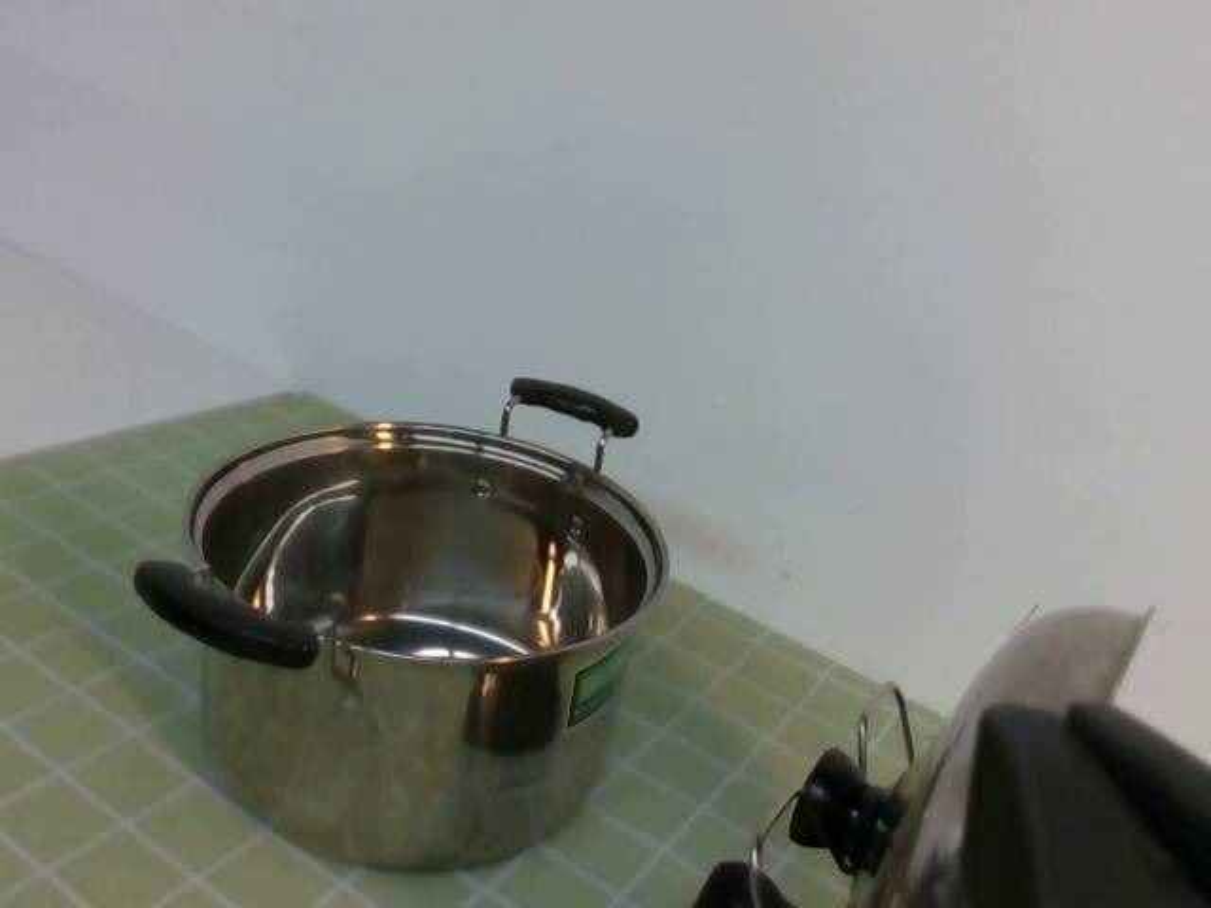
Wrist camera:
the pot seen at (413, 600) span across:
21.7 cm
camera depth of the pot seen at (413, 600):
66.5 cm
